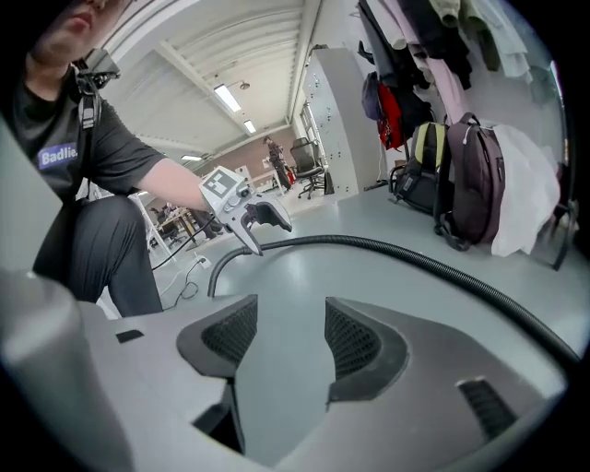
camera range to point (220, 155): 542.9 cm
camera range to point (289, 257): 64.6 cm
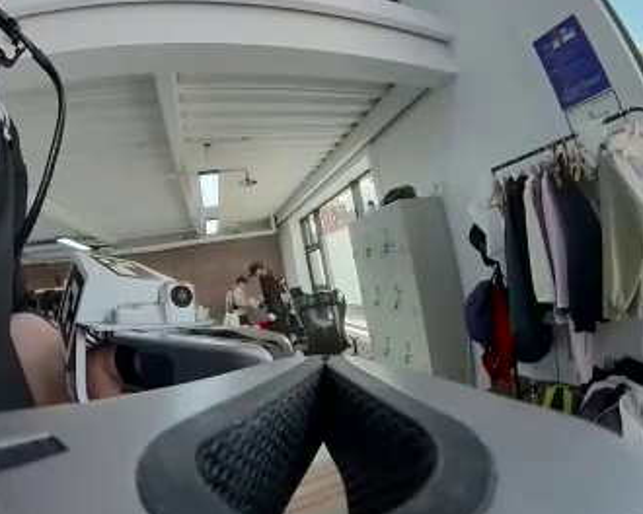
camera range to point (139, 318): 18.7 cm
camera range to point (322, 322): 346.8 cm
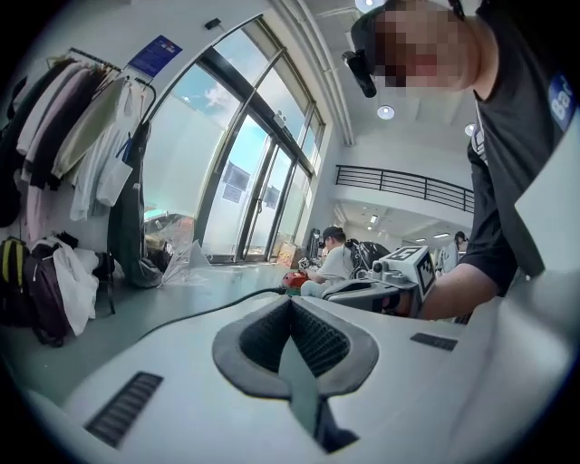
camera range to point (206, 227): 163.5 cm
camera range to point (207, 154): 144.9 cm
